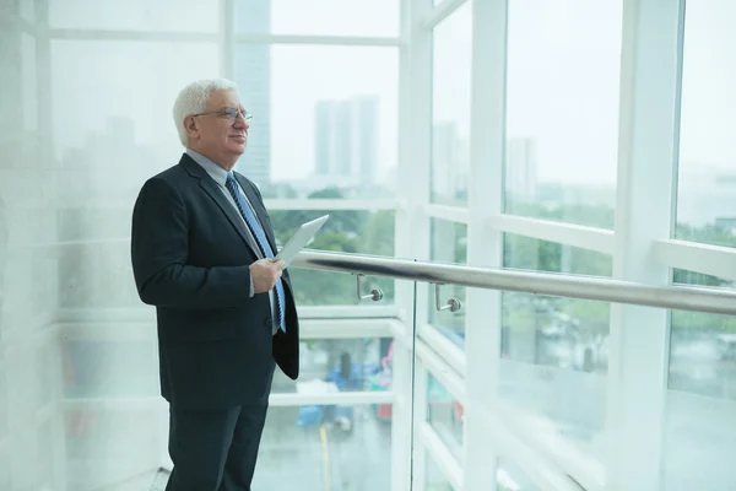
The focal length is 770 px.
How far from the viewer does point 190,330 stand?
2197 mm

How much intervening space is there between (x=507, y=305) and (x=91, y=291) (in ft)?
8.69

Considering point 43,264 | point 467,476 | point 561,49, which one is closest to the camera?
point 43,264

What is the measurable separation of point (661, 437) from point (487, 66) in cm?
295

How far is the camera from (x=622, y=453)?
274 centimetres

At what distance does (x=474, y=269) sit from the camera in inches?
87.0

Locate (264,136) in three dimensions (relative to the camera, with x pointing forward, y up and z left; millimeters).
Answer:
(7008, 982, 937)

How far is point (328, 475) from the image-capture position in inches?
145

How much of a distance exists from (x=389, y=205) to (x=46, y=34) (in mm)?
4737

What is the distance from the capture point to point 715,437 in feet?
8.10

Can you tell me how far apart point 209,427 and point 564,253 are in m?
2.28

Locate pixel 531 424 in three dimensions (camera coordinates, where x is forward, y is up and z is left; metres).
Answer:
(4.08, -0.94, -0.86)

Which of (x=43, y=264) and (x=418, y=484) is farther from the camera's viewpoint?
(x=418, y=484)

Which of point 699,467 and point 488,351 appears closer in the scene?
point 699,467

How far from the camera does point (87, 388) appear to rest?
2.88 meters

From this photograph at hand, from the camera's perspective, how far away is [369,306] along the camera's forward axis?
23.1 feet

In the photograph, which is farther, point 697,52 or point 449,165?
point 449,165

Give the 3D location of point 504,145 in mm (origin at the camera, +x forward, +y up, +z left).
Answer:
(5035, 650, -889)

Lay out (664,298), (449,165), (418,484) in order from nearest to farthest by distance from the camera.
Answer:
1. (664,298)
2. (418,484)
3. (449,165)

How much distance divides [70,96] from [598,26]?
90.5 inches

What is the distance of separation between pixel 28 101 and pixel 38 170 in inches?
8.4

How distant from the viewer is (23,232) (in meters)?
2.33

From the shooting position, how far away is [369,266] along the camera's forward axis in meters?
2.52
